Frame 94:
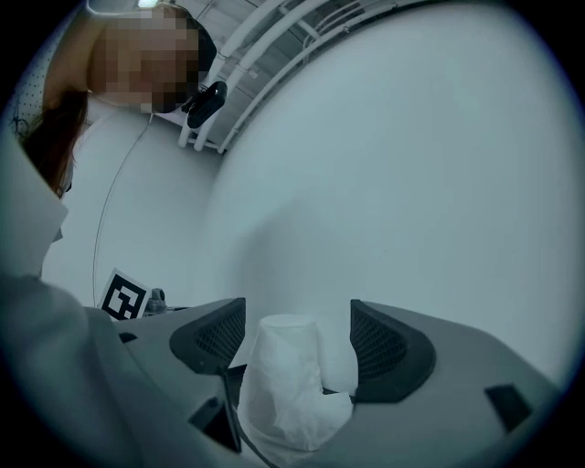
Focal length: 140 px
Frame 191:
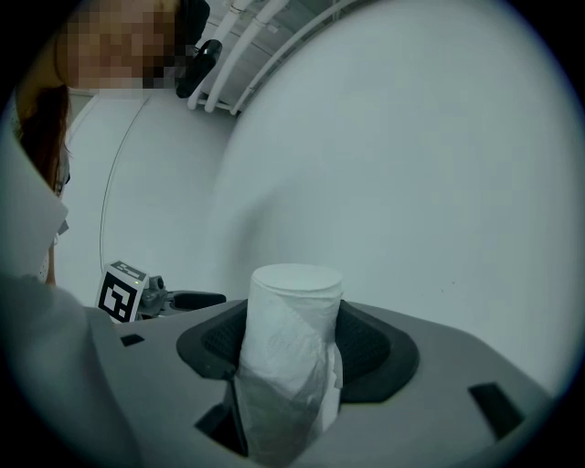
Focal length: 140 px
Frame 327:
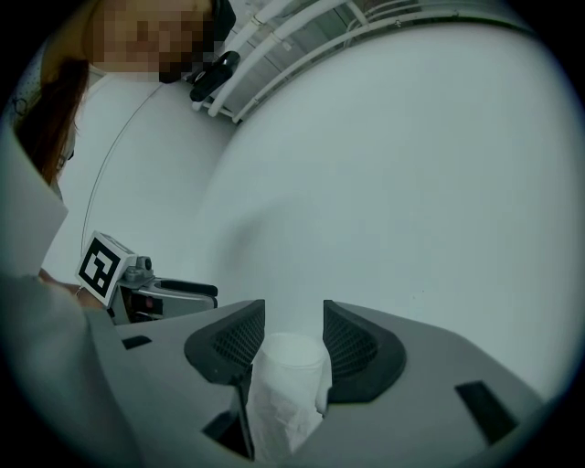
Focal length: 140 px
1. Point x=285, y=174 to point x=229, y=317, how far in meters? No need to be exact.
0.27 m.
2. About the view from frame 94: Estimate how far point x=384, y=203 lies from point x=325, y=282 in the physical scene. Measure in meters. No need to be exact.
0.12 m.
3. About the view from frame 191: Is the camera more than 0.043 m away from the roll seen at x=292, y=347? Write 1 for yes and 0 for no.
1
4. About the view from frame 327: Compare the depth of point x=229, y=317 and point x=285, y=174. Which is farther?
Point x=285, y=174.
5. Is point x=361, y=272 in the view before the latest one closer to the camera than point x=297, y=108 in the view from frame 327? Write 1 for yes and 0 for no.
1
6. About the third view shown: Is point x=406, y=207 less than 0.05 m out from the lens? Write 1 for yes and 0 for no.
0
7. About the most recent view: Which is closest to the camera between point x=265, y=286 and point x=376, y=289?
Point x=376, y=289.
